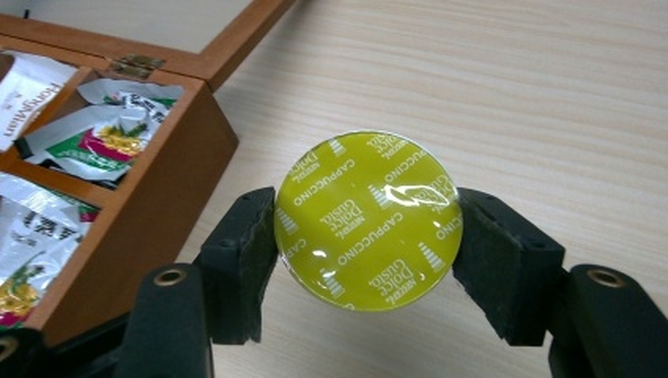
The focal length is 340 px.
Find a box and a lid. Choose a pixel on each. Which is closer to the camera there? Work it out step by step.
Box: at (133, 241), depth ~ 14.5 cm
Lid: at (367, 216), depth ~ 8.0 cm
Comparison: 8.0 < 14.5
Closer to the camera: lid
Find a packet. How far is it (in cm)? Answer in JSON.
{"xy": [48, 219], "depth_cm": 14.4}
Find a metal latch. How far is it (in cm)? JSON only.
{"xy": [136, 65], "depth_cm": 17.1}
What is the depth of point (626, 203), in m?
0.168
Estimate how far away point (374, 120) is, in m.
0.206
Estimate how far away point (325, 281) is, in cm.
7.8
